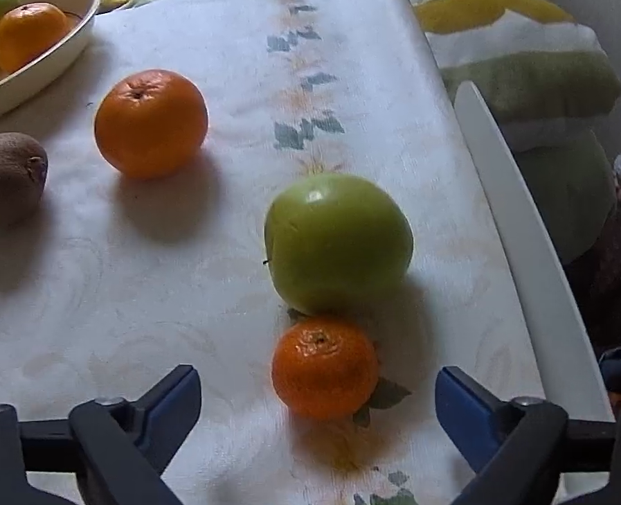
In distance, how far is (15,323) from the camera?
199mm

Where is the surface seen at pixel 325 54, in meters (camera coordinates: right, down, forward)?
(0.009, -0.124, 0.307)

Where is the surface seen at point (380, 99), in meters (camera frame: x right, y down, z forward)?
(0.038, -0.083, 0.272)

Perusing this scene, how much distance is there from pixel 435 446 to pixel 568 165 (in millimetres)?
495

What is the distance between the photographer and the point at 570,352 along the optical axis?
152 mm

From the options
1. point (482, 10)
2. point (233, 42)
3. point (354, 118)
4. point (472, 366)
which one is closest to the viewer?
point (472, 366)

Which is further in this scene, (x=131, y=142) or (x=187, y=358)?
(x=131, y=142)

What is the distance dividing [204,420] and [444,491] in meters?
0.085

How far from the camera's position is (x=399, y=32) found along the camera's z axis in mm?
305

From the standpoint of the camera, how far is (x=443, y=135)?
24.0cm

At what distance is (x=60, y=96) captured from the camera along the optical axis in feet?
0.985

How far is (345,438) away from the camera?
0.165 meters

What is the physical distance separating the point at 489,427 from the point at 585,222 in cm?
59.1

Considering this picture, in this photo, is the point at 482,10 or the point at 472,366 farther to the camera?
the point at 482,10

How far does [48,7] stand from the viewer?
29.0 centimetres

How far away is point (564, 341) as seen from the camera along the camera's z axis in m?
0.156

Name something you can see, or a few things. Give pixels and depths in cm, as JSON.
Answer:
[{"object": "small mandarin", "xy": [324, 368], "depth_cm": 15.9}, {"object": "green apple", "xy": [339, 242], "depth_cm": 16.8}]

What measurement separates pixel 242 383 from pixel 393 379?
0.177 ft
